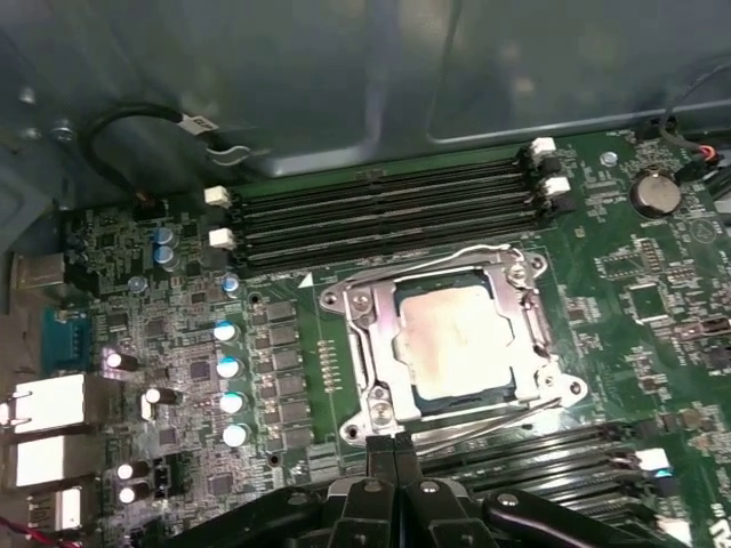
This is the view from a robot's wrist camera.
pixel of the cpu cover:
<372, 331>
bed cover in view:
N
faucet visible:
N
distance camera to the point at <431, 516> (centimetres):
9.7
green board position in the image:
<173, 307>
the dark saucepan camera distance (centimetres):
Not in this picture
